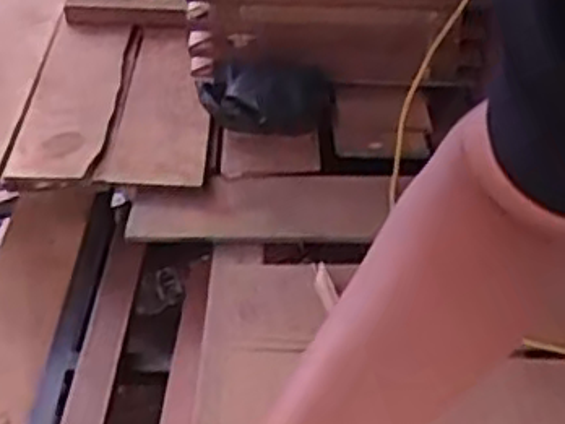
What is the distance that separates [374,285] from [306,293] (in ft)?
3.445

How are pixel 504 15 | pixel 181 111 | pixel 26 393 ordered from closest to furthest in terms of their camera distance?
1. pixel 504 15
2. pixel 26 393
3. pixel 181 111

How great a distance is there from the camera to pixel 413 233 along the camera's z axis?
456mm

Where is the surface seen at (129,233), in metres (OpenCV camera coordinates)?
(-0.276, 0.038, 1.622)

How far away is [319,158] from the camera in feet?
5.818

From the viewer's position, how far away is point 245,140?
1773 millimetres

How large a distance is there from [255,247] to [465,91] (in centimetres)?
56.1

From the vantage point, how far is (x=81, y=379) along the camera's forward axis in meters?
1.531

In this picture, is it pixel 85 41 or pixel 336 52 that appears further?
pixel 85 41

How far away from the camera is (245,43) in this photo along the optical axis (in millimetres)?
1801

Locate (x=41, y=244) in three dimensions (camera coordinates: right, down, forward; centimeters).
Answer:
(-51.6, 7.0, 193.0)

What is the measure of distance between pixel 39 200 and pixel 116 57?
359 mm

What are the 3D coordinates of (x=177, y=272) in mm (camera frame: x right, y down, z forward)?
(-297, 170, 2558)

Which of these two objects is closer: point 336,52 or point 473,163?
point 473,163

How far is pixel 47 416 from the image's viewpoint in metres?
1.494

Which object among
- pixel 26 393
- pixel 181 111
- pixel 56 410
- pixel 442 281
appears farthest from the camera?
pixel 181 111

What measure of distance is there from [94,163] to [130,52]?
436mm

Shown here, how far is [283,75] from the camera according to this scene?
70.18 inches

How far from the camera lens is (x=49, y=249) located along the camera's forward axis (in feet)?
6.352

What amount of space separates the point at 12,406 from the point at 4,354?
4.15 inches

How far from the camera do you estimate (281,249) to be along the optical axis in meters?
1.599

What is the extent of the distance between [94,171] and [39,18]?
649 mm

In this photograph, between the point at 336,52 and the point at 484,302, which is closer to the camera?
the point at 484,302
